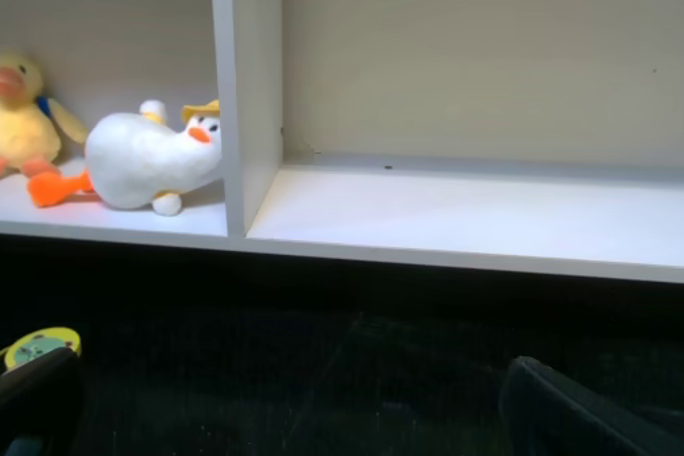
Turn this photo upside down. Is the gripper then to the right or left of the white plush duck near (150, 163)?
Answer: left
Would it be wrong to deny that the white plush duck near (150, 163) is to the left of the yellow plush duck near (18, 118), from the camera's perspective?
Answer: no
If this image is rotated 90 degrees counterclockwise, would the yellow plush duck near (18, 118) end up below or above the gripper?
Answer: below
